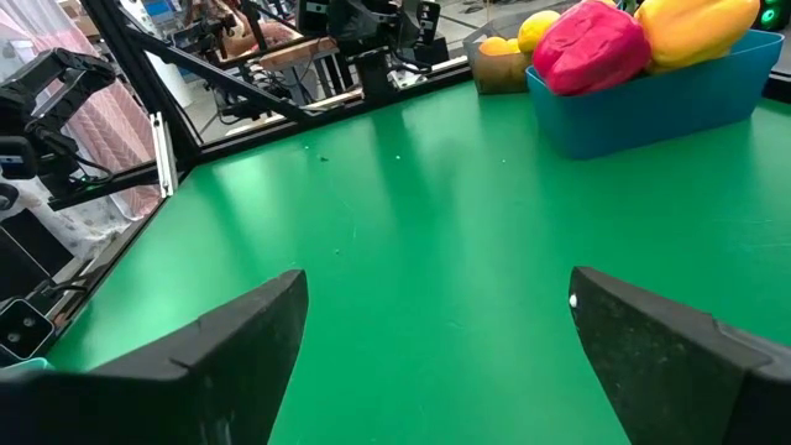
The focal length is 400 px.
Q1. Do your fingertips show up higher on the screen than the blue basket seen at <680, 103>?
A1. No.

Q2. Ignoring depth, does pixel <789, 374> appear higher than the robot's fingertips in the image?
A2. No.

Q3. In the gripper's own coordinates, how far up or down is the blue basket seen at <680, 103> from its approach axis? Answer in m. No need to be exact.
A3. In the gripper frame, the vertical correction needed to align with the blue basket seen at <680, 103> is 0.03 metres up.

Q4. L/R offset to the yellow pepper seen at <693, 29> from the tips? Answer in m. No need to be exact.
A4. For the yellow pepper seen at <693, 29>: 0.24 metres to the right.

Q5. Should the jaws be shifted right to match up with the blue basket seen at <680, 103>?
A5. yes

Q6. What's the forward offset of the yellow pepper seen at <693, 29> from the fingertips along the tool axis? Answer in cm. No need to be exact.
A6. 27 centimetres ahead.

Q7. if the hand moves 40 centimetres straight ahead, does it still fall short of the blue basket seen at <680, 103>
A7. no

